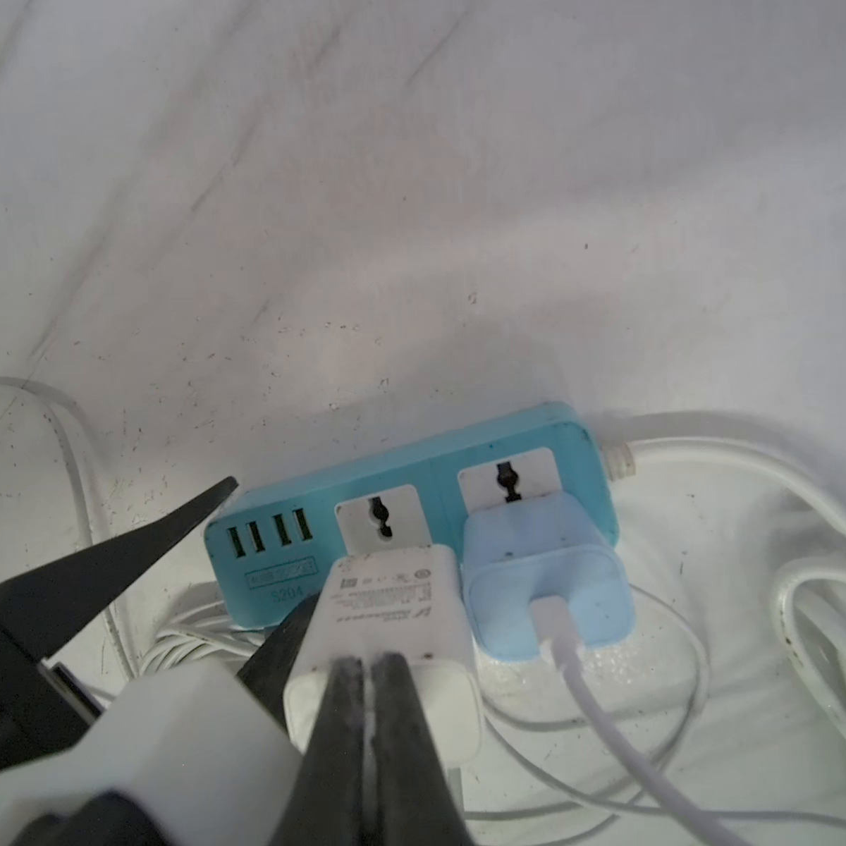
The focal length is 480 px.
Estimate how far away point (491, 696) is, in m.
0.21
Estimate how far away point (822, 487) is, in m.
0.17
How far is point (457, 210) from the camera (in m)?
0.19
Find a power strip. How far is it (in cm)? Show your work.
Location: (399, 498)
Edges: (211, 562), (603, 468)
Size in pixels = √((603 - 211)² + (562 - 468)²) = 403 px
Physical size ≈ 15.4 cm
Depth = focal length · physical size / size in pixels = 480 · 15.4 / 403 = 18.3 cm
